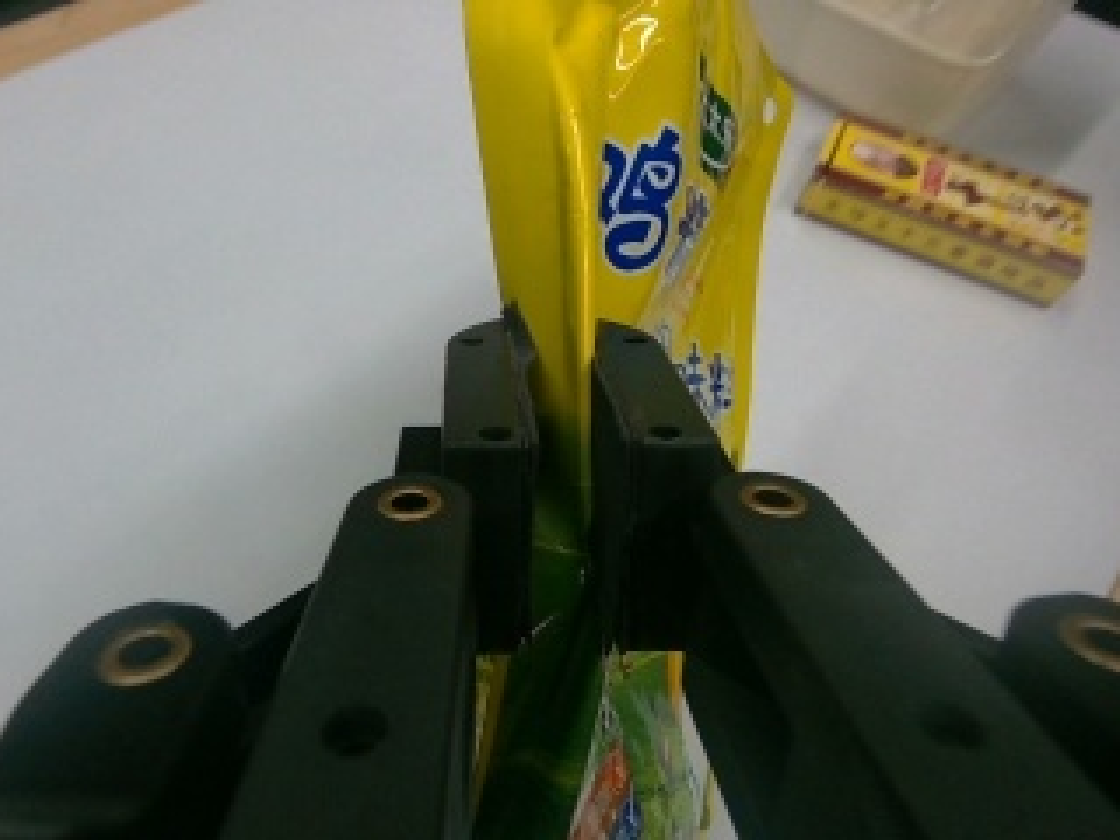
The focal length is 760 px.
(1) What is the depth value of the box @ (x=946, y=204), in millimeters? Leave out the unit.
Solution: 339
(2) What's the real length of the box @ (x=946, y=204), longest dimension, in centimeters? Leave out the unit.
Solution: 11.9
